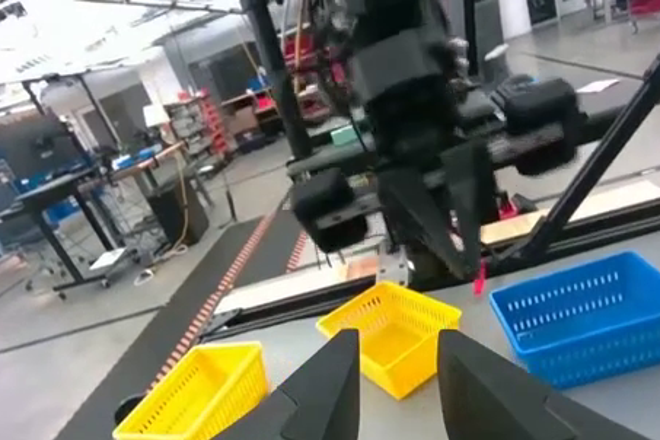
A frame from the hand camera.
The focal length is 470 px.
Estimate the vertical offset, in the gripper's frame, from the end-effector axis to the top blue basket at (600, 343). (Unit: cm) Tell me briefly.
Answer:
Move the gripper 14.1 cm down.
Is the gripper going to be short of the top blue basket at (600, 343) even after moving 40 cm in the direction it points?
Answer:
No.
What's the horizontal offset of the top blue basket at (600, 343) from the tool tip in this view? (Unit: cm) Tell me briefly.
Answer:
19.6 cm to the right, roughly.
